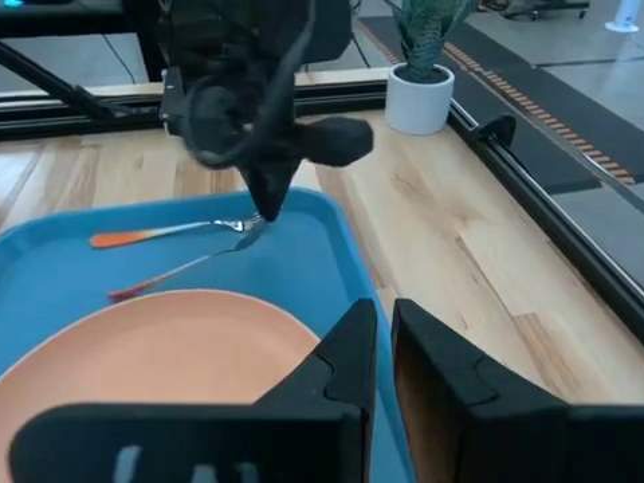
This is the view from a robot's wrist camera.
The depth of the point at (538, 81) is 321 cm.
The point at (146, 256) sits 44 cm from the camera.
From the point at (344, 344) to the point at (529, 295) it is 37 cm.
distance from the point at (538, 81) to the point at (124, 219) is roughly 350 cm
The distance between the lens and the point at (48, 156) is 60 cm.
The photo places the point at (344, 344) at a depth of 8 cm.
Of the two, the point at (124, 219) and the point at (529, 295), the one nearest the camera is the point at (529, 295).
